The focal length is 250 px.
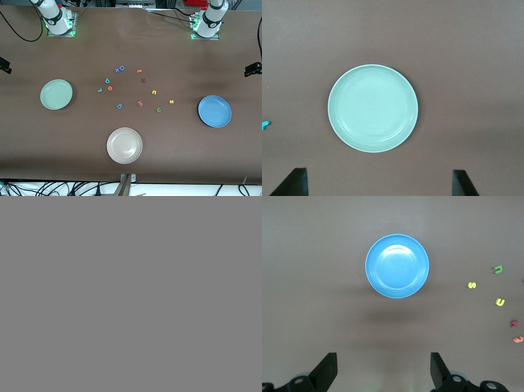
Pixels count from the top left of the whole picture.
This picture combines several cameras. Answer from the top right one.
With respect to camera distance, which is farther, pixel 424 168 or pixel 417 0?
pixel 424 168

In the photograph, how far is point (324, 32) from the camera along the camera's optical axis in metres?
0.543

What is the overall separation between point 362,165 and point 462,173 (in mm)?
482

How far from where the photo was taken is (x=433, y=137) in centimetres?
57.3

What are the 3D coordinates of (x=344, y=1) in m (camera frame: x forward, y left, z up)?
(0.529, 0.104, 0.211)

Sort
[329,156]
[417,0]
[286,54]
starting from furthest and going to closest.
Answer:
[329,156] → [286,54] → [417,0]

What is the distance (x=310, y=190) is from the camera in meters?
0.613

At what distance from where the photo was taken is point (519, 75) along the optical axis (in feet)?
1.767

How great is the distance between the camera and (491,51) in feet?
1.747

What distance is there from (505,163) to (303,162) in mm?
476

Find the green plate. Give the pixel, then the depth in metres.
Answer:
(373, 108), 0.563 metres

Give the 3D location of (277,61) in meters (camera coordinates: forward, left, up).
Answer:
(0.560, 0.262, 0.084)

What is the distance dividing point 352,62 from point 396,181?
30.1cm

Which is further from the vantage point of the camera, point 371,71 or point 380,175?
point 380,175

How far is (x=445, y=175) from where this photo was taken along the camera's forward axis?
0.588 metres

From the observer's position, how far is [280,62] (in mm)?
560

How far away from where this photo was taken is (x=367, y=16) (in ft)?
1.745

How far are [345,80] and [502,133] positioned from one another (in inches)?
14.81
